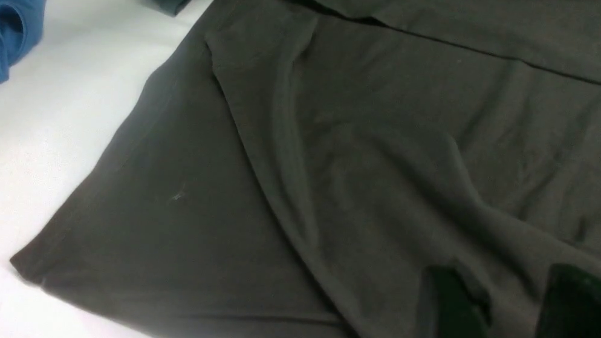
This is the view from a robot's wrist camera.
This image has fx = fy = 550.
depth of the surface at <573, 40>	45.0 cm
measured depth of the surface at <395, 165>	42.9 cm
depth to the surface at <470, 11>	48.9 cm
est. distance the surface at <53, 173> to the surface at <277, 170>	21.7 cm
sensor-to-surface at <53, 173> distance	50.7 cm
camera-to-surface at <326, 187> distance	43.2 cm
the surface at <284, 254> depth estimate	40.9 cm
